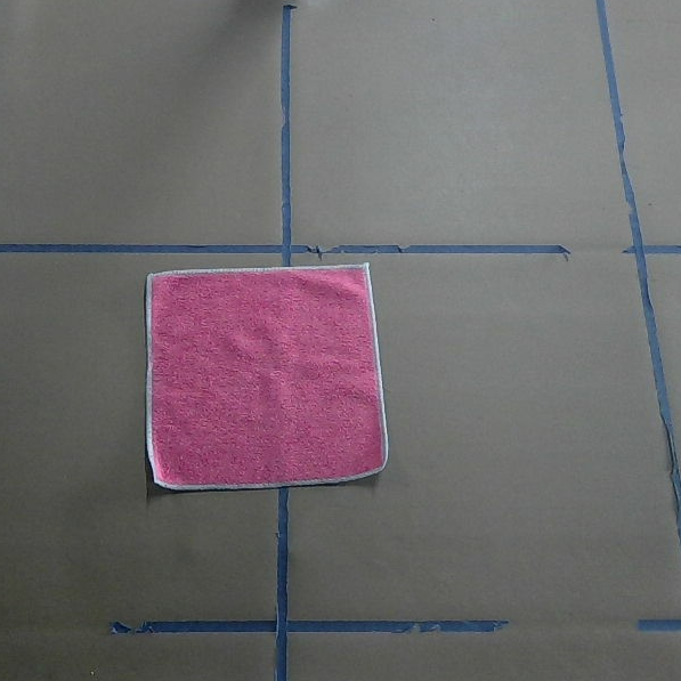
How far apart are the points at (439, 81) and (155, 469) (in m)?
0.58
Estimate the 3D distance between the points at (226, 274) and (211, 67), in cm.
28.7
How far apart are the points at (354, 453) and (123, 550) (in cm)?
24.7
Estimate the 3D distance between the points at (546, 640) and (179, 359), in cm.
45.8
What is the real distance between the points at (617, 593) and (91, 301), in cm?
61.5
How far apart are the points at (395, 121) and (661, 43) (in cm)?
35.5
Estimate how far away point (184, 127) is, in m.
0.95
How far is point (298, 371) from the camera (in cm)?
84.1
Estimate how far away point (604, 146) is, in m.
0.94
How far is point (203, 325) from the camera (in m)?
0.86
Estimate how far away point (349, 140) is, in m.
0.95
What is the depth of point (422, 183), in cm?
92.9
